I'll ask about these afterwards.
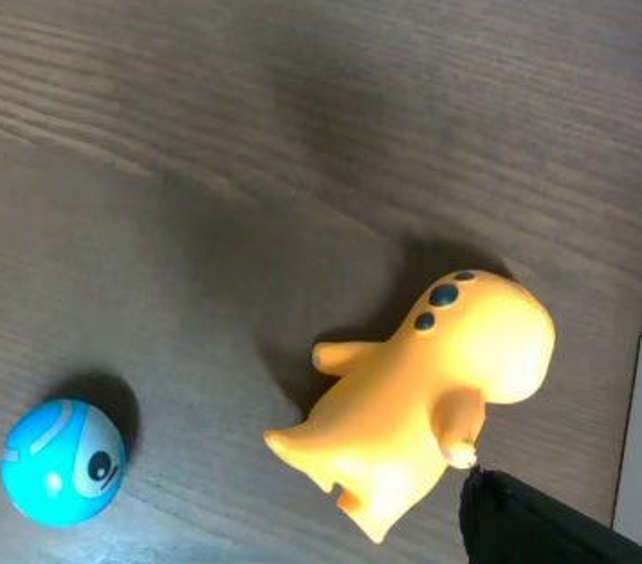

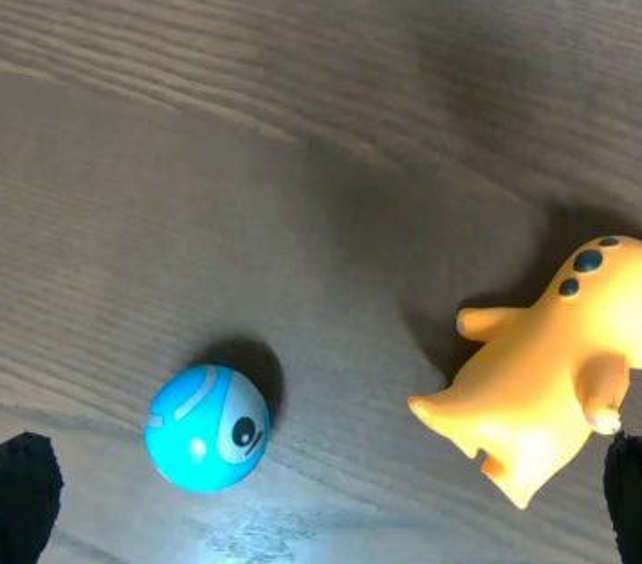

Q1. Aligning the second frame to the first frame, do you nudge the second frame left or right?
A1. left

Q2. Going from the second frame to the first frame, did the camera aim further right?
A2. yes

